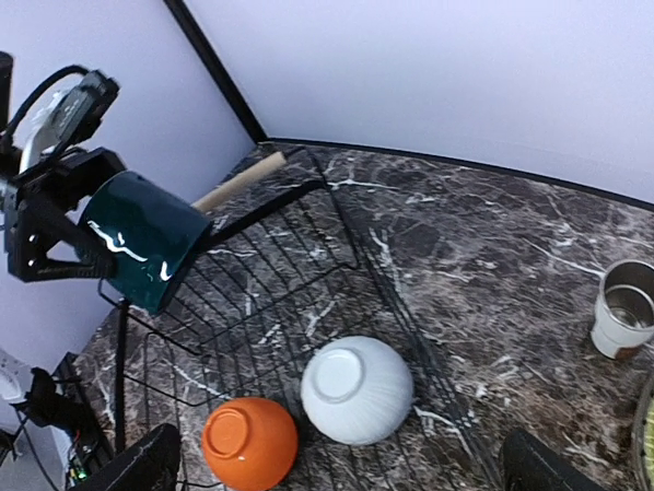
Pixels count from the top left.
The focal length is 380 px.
To tow the cup closer to the centre of the photo, which side of it should the rope be tied to, right or left?
Left
If this photo were flipped top to bottom, which half would the cup appear in, left or right?
Right
